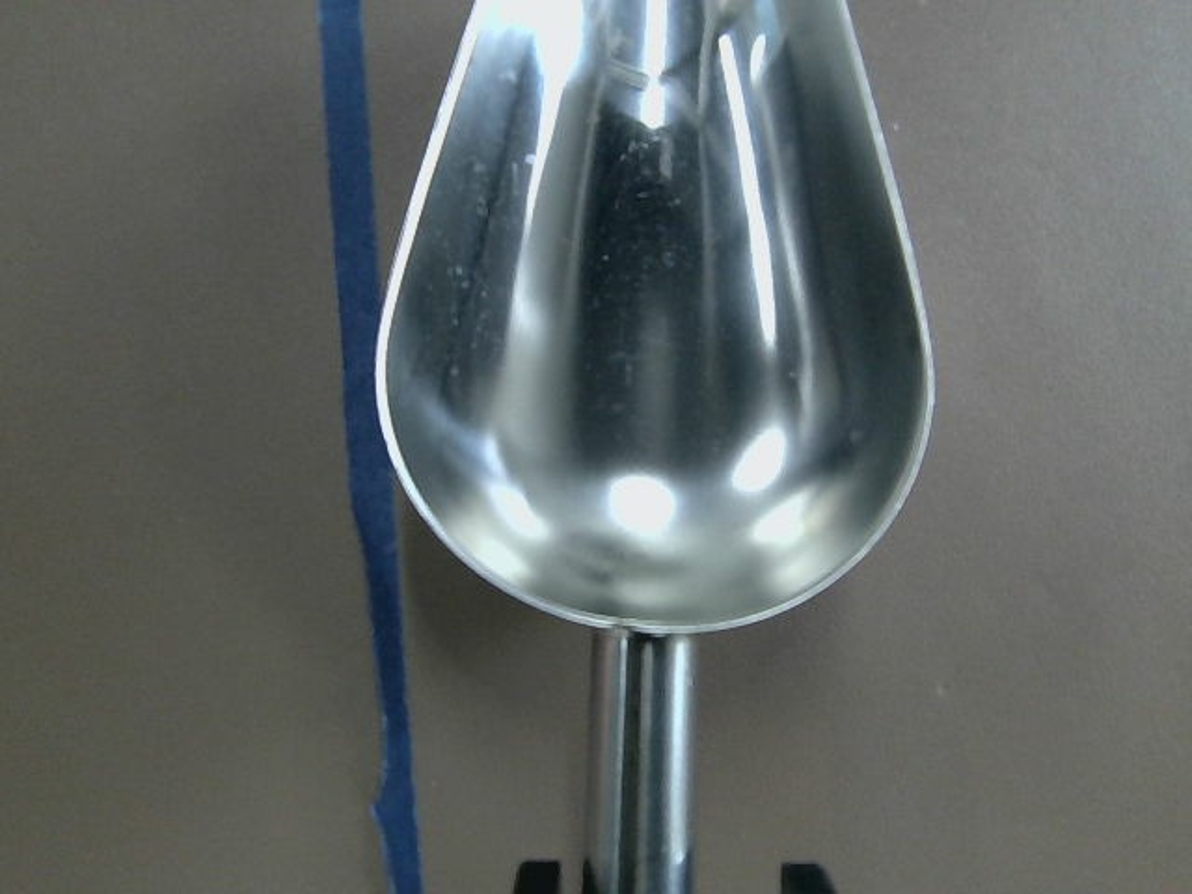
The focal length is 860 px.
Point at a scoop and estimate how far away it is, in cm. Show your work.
Position in the image: (656, 354)
Edges: (390, 446), (924, 446)
Size in pixels = 924 - 390 = 534 px
True size ≈ 10.4 cm
Distance = focal length · true size / size in pixels = 860 · 10.4 / 534 = 16.7 cm
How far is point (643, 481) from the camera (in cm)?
17.6
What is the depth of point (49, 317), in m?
0.194
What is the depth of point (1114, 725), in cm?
19.5
